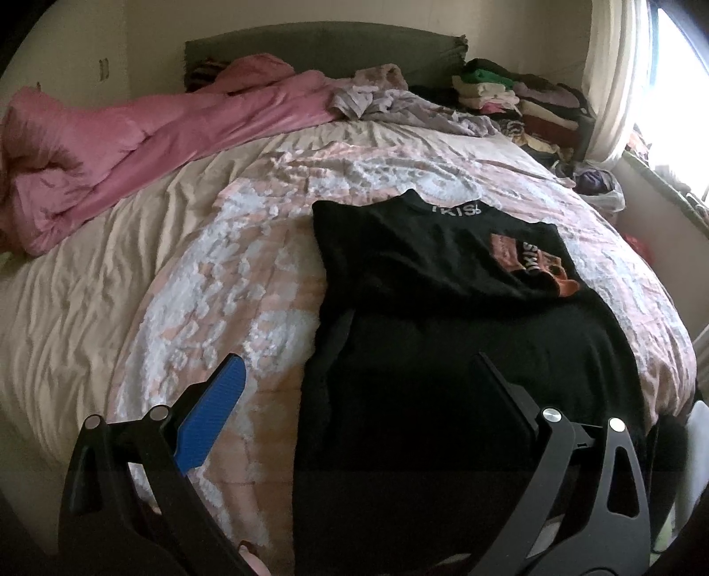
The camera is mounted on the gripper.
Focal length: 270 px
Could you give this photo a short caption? A black garment with printed lettering lies spread out on a bed in front of a two-fingered gripper.
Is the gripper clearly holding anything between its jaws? No, its jaws are open
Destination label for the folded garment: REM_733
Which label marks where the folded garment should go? The folded garment should go to REM_733.
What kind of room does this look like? A bedroom
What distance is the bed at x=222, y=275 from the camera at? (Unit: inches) 11.3 inches
